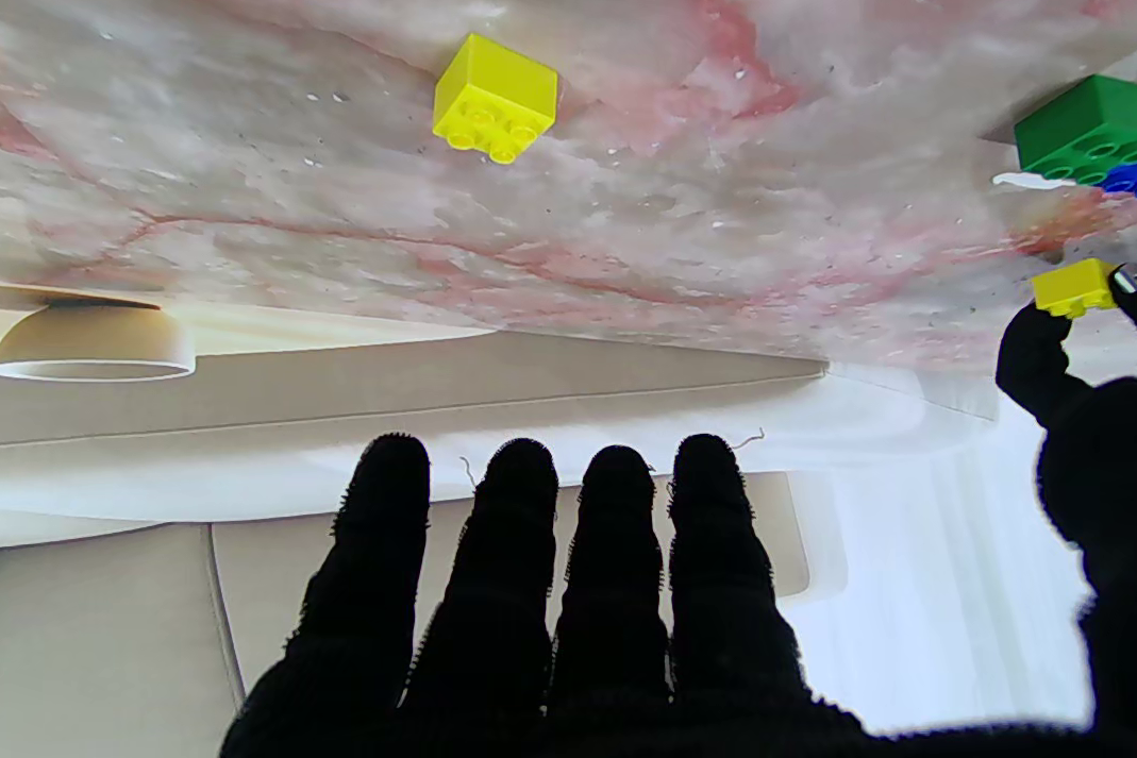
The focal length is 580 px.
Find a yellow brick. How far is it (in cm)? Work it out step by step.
Location: (498, 89)
Edge pixels: (474, 148), (518, 54)
Size in pixels = √((518 - 474)² + (148 - 54)²) = 104 px
True size ≈ 3.4 cm
Depth = focal length × true size / size in pixels = 580 × 3.4 / 104 = 19.0 cm
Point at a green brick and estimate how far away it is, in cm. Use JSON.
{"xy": [1103, 127], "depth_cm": 19.4}
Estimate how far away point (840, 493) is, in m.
0.644
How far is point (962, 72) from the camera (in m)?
0.196
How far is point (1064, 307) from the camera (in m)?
0.335
